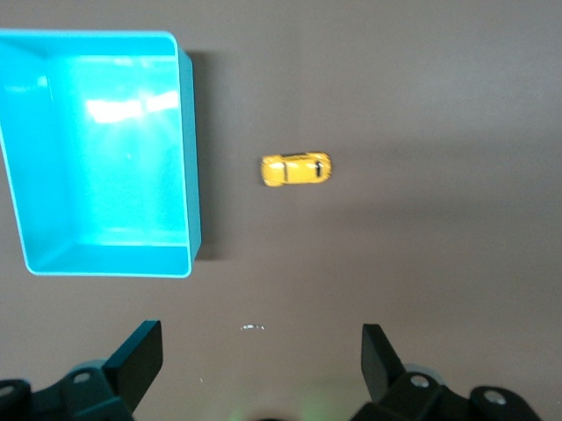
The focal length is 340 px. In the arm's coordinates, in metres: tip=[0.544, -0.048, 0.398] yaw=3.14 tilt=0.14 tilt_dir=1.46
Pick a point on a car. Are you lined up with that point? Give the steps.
Car: at (296, 170)
Where the gripper would land: (281, 195)
Error right in the picture ≈ 0.024 m
Error up in the picture ≈ 0.044 m
Picture right, in the arm's axes = (cos(yaw), sin(yaw)) = (cos(3.14), sin(3.14)) = (-1.000, 0.002)
Picture up, in the arm's axes = (-sin(yaw), cos(yaw)) = (-0.002, -1.000)
Move = error right × picture right + error up × picture up = 0.024 × (-1.000, 0.002) + 0.044 × (-0.002, -1.000) = (-0.024, -0.044) m
Target = tip + move = (0.544, -0.048) + (-0.024, -0.044) = (0.520, -0.092) m
Length of the move = √((-0.024)² + (-0.044)²) = 0.050 m
Lined up (within 0.02 m)? 0.050 ≥ 0.02, so no
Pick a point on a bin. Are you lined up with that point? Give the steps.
Bin: at (189, 157)
Where the gripper would land: (281, 195)
Error right in the picture ≈ -0.130 m
Error up in the picture ≈ 0.069 m
Picture right, in the arm's axes = (cos(yaw), sin(yaw)) = (cos(3.14), sin(3.14)) = (-1.000, 0.002)
Picture up, in the arm's axes = (-sin(yaw), cos(yaw)) = (-0.002, -1.000)
Move = error right × picture right + error up × picture up = -0.130 × (-1.000, 0.002) + 0.069 × (-0.002, -1.000) = (0.130, -0.069) m
Target = tip + move = (0.544, -0.048) + (0.130, -0.069) = (0.674, -0.117) m
Length of the move = √(0.130² + (-0.069)²) = 0.147 m
Lined up (within 0.02 m)? 0.147 ≥ 0.02, so no
